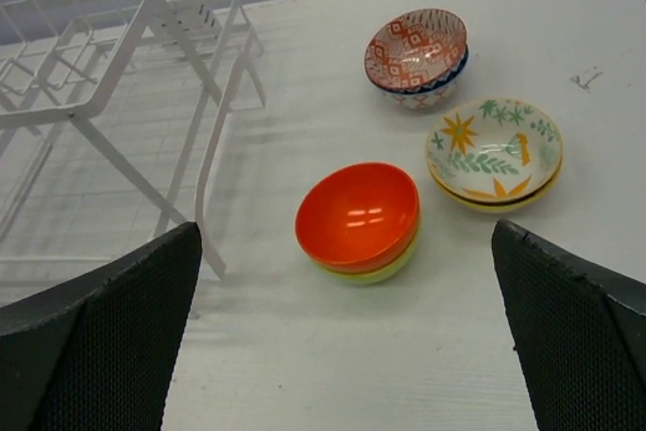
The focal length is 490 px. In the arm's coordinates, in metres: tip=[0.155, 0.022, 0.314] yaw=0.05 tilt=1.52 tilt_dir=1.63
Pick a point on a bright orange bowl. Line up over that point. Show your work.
Bright orange bowl: at (356, 214)
Where the gripper would land: (446, 409)
Error right in the picture ~ -0.062 m
Error up in the picture ~ 0.161 m
Picture right, in the arm's axes = (cos(yaw), sin(yaw)) = (cos(0.05), sin(0.05)) = (0.999, 0.050)
Picture up, in the arm's axes = (-sin(yaw), cos(yaw)) = (-0.050, 0.999)
Move = error right * picture right + error up * picture up = -0.062 * (0.999, 0.050) + 0.161 * (-0.050, 0.999) = (-0.070, 0.158) m
Goal = tip + move = (0.155, 0.022) + (-0.070, 0.158) = (0.085, 0.180) m
Length of the move = sqrt((-0.070)**2 + 0.158**2) = 0.173 m
Lined up before moving (within 0.02 m)? 0.173 >= 0.02, so no
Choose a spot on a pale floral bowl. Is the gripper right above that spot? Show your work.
Pale floral bowl: at (496, 147)
Where the gripper would land: (446, 409)
Error right in the picture ~ 0.078 m
Error up in the picture ~ 0.234 m
Picture right, in the arm's axes = (cos(yaw), sin(yaw)) = (cos(0.05), sin(0.05)) = (0.999, 0.050)
Picture up, in the arm's axes = (-sin(yaw), cos(yaw)) = (-0.050, 0.999)
Move = error right * picture right + error up * picture up = 0.078 * (0.999, 0.050) + 0.234 * (-0.050, 0.999) = (0.066, 0.238) m
Goal = tip + move = (0.155, 0.022) + (0.066, 0.238) = (0.221, 0.260) m
Length of the move = sqrt(0.066**2 + 0.238**2) = 0.247 m
Lined up (within 0.02 m)? 0.247 >= 0.02, so no
